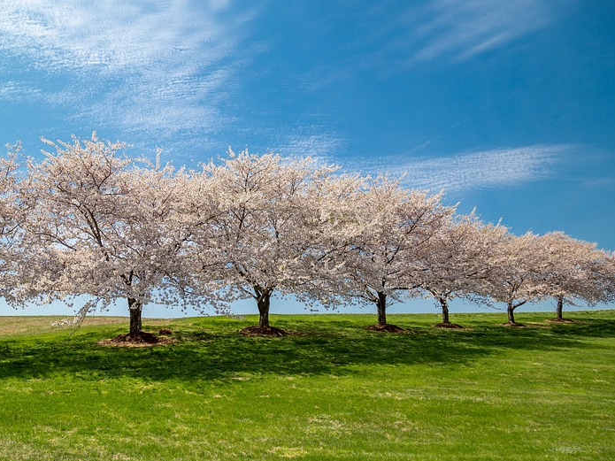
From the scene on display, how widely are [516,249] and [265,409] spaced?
49.0m

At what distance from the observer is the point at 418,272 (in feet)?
151

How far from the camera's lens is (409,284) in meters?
45.7

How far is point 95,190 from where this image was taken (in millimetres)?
30509

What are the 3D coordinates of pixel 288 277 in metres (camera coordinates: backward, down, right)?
(-32.59, 3.33, -1.36)

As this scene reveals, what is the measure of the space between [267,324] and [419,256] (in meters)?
18.4

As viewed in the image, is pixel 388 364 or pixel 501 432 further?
pixel 388 364

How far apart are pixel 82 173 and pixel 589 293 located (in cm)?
6392

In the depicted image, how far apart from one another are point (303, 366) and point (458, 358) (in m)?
11.7

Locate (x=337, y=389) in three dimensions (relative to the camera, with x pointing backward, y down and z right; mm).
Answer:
(-21999, 7567, 1394)

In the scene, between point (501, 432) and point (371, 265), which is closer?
point (501, 432)

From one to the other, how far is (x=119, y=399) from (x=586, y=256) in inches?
2555

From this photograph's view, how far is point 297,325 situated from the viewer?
45.4 metres

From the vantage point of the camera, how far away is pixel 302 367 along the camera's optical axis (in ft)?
85.6

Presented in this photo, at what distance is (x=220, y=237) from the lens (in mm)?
33432

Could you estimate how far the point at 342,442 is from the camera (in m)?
15.2

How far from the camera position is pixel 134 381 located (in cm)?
2143

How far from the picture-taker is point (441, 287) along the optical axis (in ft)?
153

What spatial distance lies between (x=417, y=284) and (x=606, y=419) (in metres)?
26.3

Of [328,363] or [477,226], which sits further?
[477,226]

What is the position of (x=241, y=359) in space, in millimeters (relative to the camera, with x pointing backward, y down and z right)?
(-27058, 7663, -3959)

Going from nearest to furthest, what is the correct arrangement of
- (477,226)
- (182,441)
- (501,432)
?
(182,441)
(501,432)
(477,226)

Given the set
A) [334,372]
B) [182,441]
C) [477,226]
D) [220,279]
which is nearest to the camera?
[182,441]
